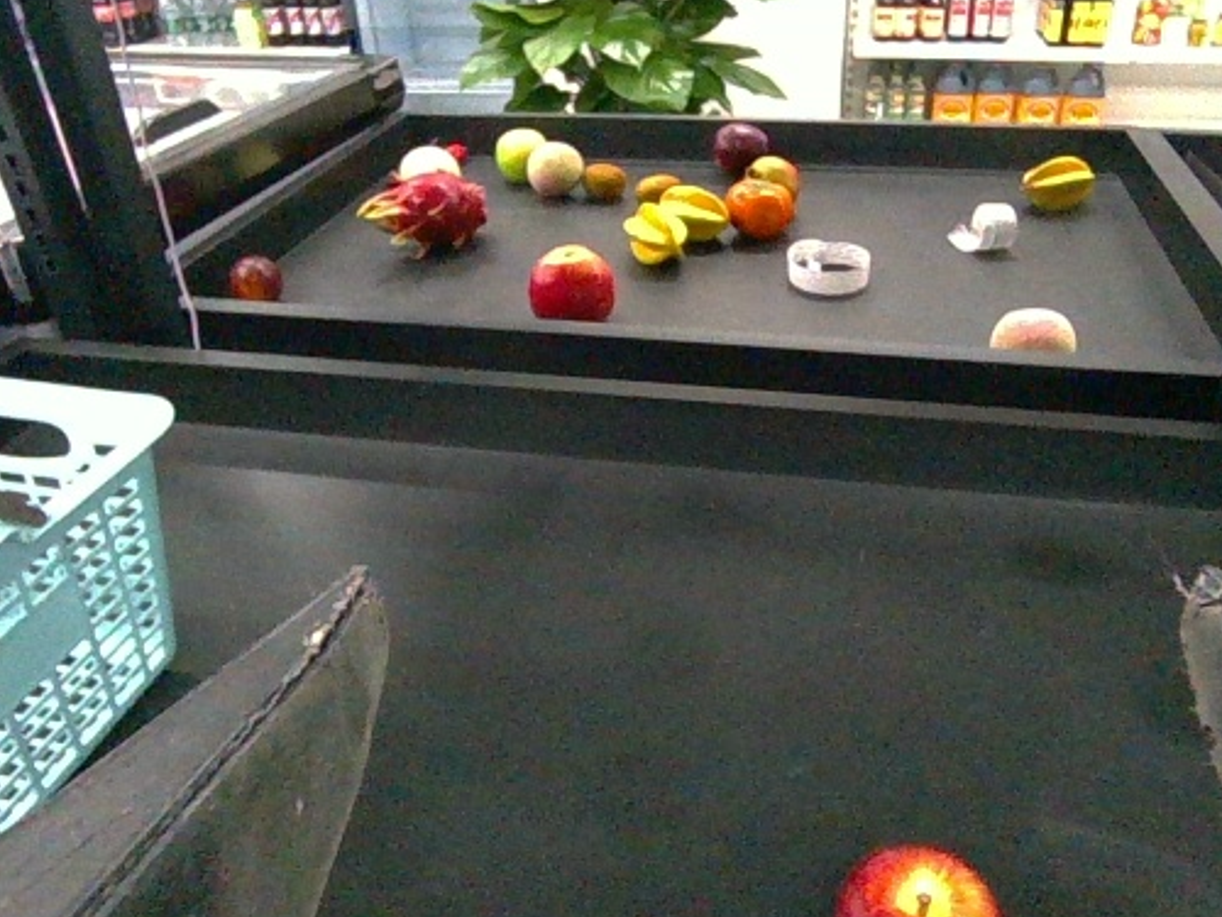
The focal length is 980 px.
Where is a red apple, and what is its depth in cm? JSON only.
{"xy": [920, 903], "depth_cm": 45.4}
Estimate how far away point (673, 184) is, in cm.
137.7
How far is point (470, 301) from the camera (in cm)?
114.9
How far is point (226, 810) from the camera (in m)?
0.071
